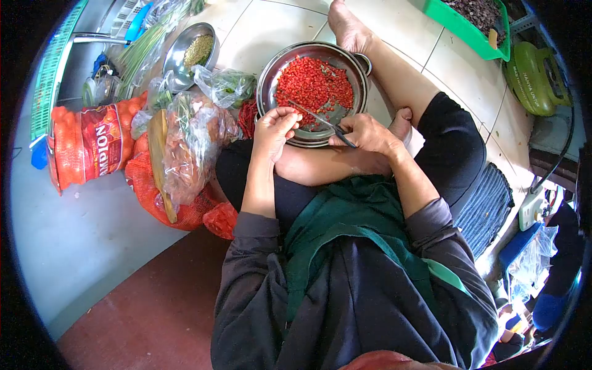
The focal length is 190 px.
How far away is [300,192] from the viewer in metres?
0.438

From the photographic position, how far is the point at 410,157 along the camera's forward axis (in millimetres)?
297

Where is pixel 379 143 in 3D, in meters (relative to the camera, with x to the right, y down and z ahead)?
(0.135, -0.081, 0.306)

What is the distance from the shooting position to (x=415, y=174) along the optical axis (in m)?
0.289

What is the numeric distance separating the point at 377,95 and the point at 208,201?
0.586 metres

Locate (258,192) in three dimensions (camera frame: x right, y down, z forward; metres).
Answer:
(-0.082, 0.003, 0.352)

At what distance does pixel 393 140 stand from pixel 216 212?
1.734 ft

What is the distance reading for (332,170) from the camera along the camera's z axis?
0.437 m

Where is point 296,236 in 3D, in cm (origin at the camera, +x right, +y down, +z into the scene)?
(-1.0, 9.4, 38.1)

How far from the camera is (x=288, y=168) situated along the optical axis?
1.378 feet

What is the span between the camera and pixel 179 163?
1.281 ft

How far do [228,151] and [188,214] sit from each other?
0.251 meters

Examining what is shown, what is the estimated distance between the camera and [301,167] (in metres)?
0.424

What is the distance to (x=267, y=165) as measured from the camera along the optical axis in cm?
34.9

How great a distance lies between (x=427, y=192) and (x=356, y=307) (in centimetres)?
23.7

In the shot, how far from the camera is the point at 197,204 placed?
1.776ft
